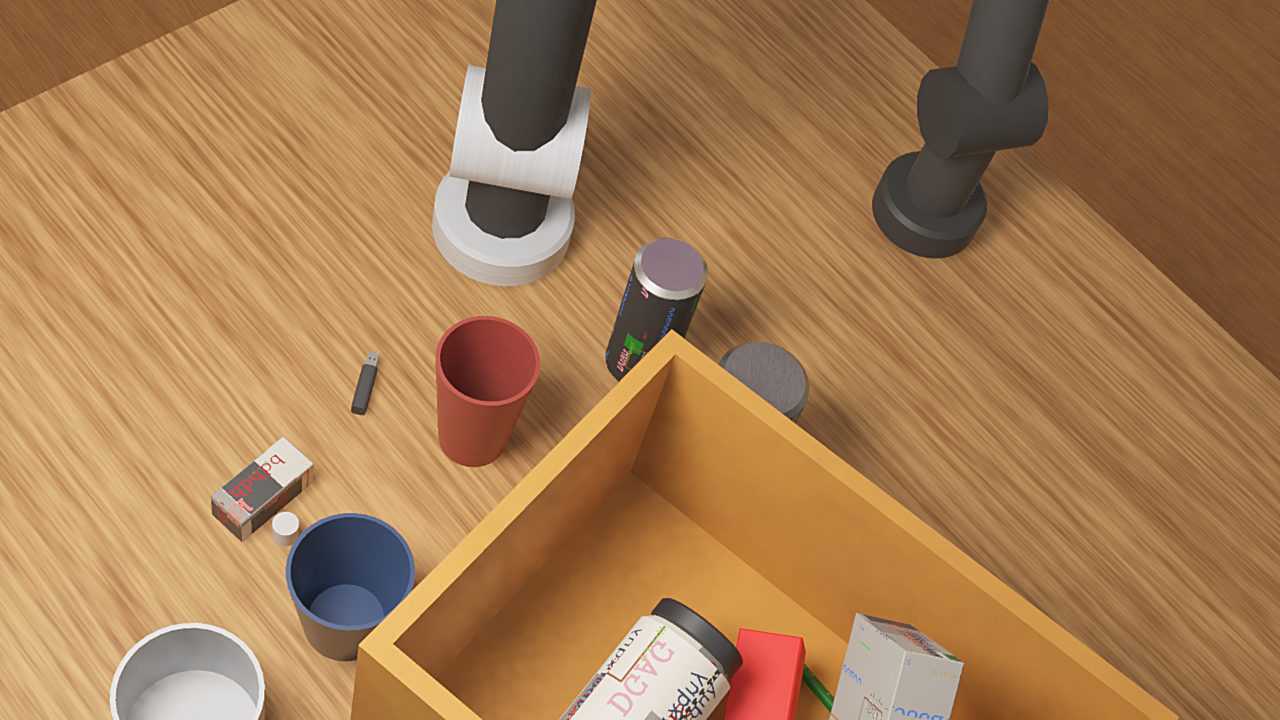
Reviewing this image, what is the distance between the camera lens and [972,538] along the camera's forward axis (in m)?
1.29

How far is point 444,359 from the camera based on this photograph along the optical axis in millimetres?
1183

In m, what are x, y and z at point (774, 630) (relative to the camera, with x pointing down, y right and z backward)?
(0.192, 0.096, -1.214)

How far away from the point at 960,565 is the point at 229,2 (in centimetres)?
153.3

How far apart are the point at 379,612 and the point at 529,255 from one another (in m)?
0.30

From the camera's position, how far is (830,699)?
1.18 metres

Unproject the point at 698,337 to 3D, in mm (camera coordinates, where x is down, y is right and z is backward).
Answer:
(-18, 46, -1337)

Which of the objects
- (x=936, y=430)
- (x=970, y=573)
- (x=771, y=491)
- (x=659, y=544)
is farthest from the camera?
(x=936, y=430)

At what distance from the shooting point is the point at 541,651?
3.850 feet

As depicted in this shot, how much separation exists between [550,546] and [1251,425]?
60.0 cm

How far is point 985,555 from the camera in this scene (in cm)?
128.1

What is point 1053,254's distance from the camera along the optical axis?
144.7cm

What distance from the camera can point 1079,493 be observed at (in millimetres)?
1326

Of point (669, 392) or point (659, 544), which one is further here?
point (659, 544)

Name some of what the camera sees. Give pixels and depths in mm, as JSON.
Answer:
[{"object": "cup", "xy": [347, 580], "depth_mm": 1168}, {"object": "plug", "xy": [365, 385], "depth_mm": 1247}]

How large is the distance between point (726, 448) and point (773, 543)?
3.43 inches

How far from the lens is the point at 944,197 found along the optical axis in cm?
137.7

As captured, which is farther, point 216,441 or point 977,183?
point 977,183
